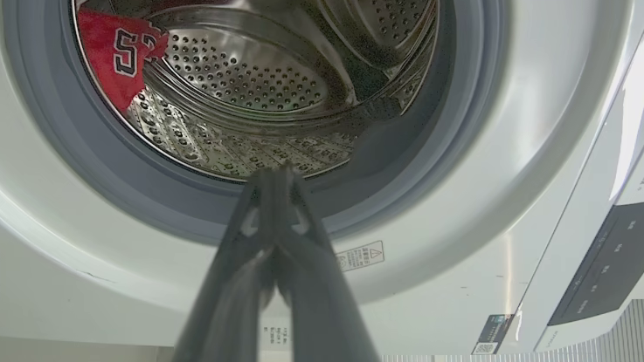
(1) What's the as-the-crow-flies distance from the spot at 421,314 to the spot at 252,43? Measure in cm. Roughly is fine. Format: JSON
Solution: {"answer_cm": 46}
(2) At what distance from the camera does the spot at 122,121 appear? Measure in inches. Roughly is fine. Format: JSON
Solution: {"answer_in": 16}
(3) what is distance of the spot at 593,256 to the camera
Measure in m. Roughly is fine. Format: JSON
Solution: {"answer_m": 0.40}
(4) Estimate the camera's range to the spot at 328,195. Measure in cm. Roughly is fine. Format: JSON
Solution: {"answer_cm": 40}
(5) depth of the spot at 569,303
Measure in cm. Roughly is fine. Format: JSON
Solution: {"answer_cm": 44}
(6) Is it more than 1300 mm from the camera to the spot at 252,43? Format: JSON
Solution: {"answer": false}
